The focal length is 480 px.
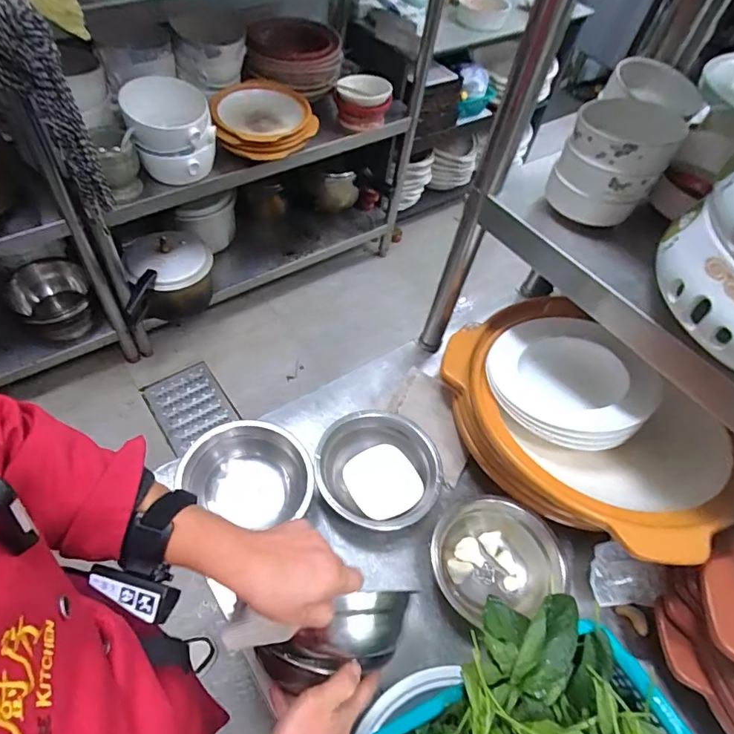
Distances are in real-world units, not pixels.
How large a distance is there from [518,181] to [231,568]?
23.30 inches

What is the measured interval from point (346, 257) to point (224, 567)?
1.990 meters

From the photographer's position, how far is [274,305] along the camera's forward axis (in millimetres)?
1986

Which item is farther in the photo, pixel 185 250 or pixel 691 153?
pixel 185 250

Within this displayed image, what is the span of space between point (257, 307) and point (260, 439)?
1.422 m

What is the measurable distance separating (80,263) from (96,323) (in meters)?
0.198

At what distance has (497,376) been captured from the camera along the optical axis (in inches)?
26.25

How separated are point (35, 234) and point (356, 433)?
3.560 feet

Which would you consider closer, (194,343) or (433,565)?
(433,565)

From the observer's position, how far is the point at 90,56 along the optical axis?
4.058 ft

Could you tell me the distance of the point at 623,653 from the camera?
0.428m

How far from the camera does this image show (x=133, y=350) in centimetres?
166.9

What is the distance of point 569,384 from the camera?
70.1cm

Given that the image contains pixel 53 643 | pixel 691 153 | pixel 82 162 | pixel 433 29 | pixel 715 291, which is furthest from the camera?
pixel 433 29

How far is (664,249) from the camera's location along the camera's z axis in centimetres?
50.8

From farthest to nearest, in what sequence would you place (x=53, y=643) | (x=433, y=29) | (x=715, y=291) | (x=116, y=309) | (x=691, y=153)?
(x=433, y=29), (x=116, y=309), (x=691, y=153), (x=715, y=291), (x=53, y=643)

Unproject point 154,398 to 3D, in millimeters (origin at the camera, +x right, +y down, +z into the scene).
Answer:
(-772, 119, 1663)

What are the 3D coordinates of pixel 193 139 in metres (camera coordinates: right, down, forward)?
(-0.456, -0.585, 1.262)

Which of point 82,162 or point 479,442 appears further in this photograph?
point 82,162

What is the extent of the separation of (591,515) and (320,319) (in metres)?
1.513

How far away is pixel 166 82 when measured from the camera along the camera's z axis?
4.287 ft

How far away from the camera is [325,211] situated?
6.912ft

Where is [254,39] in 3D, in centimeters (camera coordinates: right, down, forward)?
(-35.0, -98.7, 152.5)
